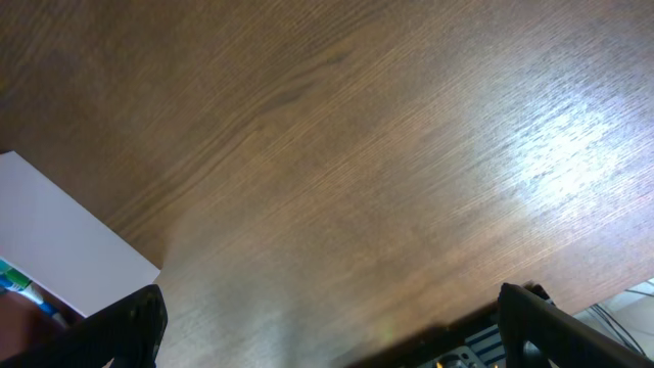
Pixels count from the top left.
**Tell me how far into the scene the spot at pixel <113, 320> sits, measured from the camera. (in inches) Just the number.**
3

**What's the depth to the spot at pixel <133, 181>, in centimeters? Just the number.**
34

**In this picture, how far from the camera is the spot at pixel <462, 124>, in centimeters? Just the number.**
30

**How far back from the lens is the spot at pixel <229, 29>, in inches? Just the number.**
11

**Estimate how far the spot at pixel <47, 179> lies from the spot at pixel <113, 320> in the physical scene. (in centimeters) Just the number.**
36

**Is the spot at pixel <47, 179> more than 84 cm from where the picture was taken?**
No.

